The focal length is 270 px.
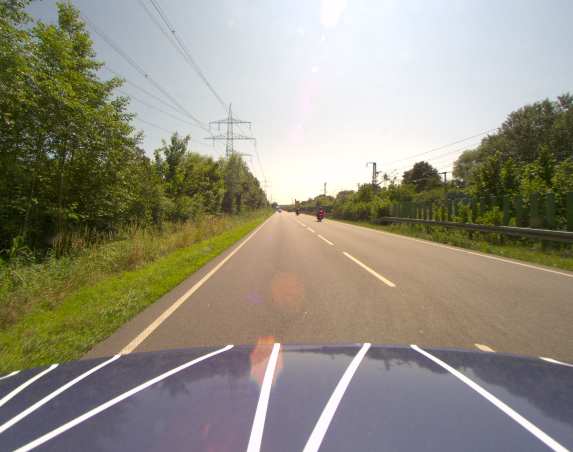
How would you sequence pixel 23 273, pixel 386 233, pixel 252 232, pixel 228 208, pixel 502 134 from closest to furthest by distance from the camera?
pixel 23 273 → pixel 386 233 → pixel 252 232 → pixel 228 208 → pixel 502 134

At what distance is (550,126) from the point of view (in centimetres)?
3997

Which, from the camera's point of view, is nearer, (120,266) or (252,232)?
(120,266)

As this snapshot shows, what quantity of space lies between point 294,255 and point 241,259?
6.21 ft

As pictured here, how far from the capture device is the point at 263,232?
1839cm

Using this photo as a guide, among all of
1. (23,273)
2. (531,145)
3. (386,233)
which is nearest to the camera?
(23,273)

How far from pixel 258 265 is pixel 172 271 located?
2379 mm

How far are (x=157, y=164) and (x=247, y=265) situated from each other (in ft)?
55.8

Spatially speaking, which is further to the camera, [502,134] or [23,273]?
[502,134]

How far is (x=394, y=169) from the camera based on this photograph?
47280mm

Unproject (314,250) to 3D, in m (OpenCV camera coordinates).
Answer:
(1.06, 0.94, 10.60)

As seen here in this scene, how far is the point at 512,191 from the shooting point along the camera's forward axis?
1396 cm

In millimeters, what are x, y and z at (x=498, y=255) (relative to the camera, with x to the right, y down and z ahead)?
(6887, 929, 9031)

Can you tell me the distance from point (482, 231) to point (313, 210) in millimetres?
50183

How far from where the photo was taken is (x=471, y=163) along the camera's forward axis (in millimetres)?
63888

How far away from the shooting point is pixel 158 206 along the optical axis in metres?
15.8

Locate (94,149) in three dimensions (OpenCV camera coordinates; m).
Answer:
(-6.49, -2.56, 8.62)

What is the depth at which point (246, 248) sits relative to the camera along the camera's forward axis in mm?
11388

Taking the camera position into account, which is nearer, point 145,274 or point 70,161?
point 145,274

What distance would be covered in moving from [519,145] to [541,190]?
4579 cm

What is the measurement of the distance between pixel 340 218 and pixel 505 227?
73.9 ft

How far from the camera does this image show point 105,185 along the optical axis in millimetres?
10936

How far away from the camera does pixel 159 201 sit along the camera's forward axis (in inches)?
570
